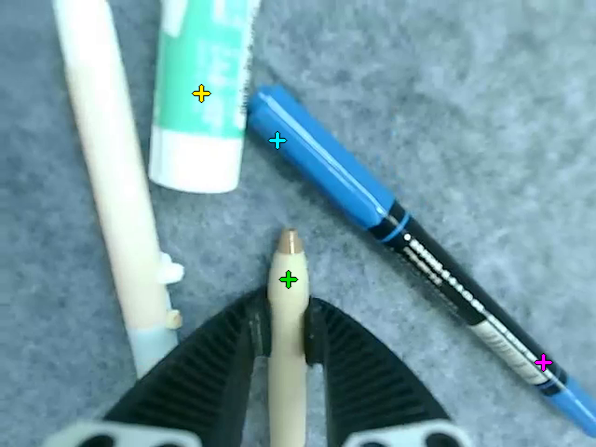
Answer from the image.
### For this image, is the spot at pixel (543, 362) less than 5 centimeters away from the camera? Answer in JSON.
{"result": false}

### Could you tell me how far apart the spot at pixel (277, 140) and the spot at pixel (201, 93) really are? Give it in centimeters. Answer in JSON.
{"result_cm": 2.0}

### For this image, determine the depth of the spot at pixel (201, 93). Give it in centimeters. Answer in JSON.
{"result_cm": 8.3}

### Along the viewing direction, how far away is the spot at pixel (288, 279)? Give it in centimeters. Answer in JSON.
{"result_cm": 10.8}

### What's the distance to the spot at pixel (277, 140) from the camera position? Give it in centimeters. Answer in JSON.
{"result_cm": 9.5}

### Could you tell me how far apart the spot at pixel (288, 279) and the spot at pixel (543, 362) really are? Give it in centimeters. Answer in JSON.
{"result_cm": 7.3}

